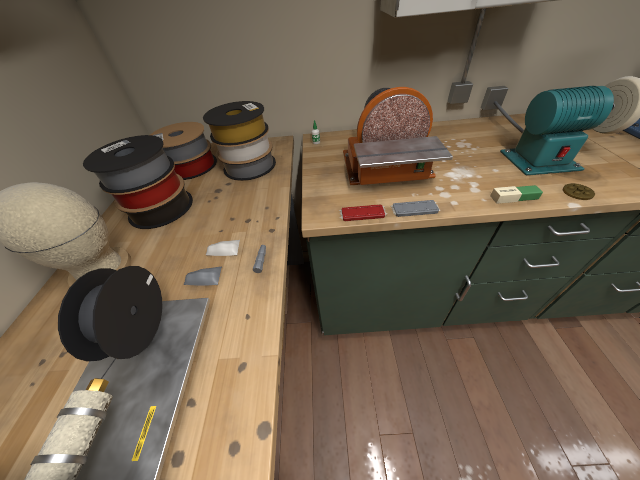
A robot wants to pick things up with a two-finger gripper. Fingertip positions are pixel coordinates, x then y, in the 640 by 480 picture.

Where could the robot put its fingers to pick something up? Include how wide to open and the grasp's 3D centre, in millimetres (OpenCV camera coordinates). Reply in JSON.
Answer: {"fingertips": [[198, 291], [210, 265]], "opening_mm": 75, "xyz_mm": [-279, 92, 633]}

